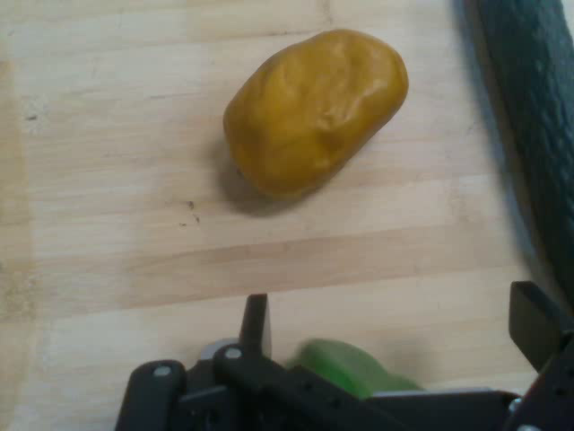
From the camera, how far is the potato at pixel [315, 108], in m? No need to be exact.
~0.23m
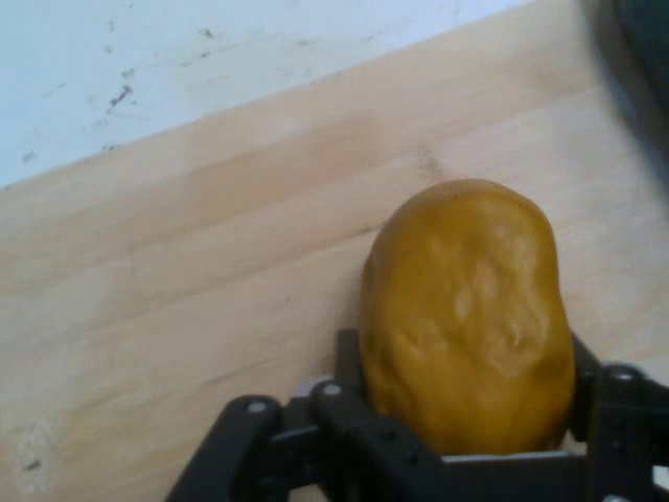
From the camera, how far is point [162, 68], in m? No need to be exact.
~0.26m
